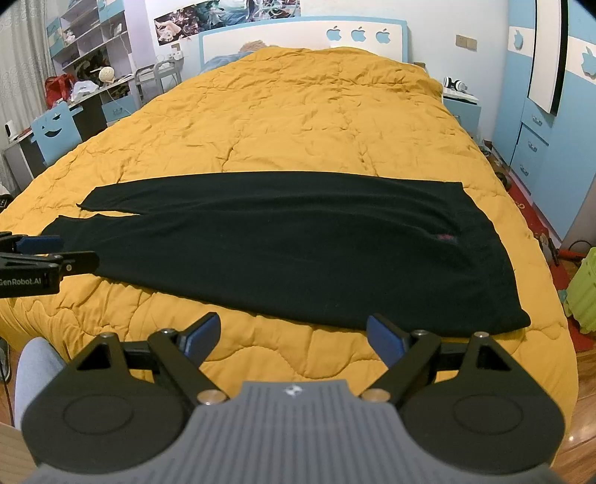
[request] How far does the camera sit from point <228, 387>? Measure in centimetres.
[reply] 24.8 cm.
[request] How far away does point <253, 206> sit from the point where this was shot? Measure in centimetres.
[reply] 46.6 cm.
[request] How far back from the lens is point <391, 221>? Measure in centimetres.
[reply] 39.7 cm.
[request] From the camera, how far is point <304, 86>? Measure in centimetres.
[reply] 120.8 cm.
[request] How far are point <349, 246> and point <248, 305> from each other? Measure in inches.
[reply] 6.1 in.
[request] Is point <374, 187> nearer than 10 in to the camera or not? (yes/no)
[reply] No.
